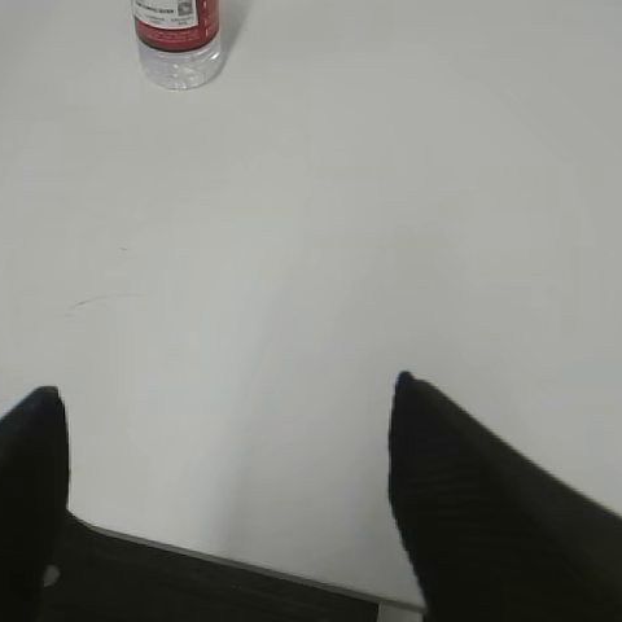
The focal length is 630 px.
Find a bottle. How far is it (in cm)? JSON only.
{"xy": [176, 31], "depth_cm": 44.6}
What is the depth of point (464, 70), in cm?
50.0
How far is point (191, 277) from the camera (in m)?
0.396
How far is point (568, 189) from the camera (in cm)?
43.1
